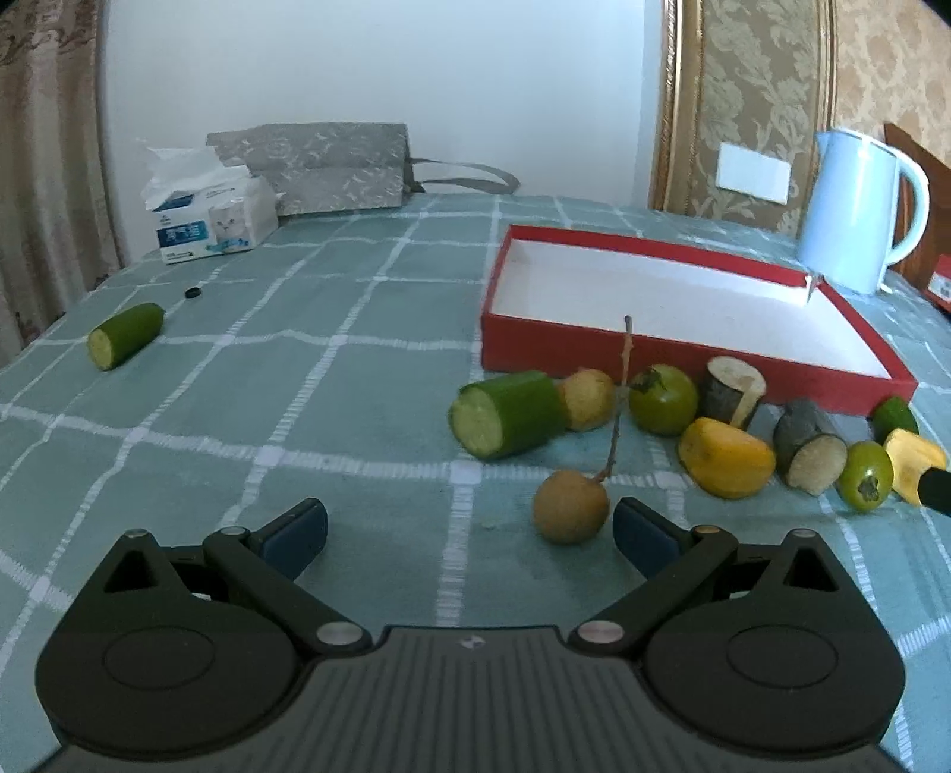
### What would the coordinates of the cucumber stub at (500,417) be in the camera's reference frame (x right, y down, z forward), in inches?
0.4, 0.3, 6.8

